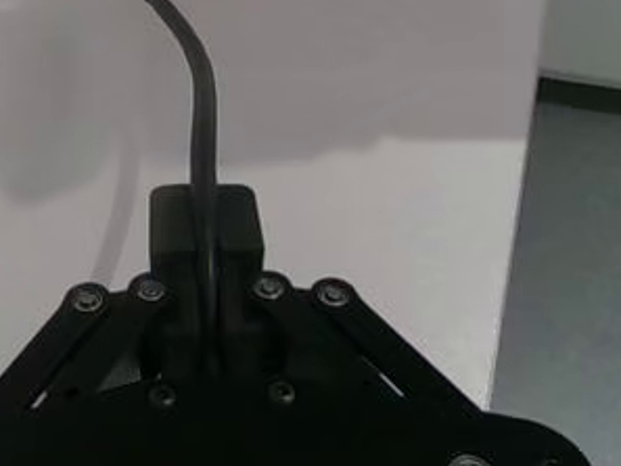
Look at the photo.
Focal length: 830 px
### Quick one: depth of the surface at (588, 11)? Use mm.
1105 millimeters.

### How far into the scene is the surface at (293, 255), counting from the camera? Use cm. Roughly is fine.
23 centimeters.

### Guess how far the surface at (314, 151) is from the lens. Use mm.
251 millimeters.

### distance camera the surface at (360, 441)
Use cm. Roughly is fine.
11 centimeters.

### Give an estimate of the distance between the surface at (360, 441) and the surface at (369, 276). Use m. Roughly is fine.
0.12 meters.

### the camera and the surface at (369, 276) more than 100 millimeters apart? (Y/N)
Y.

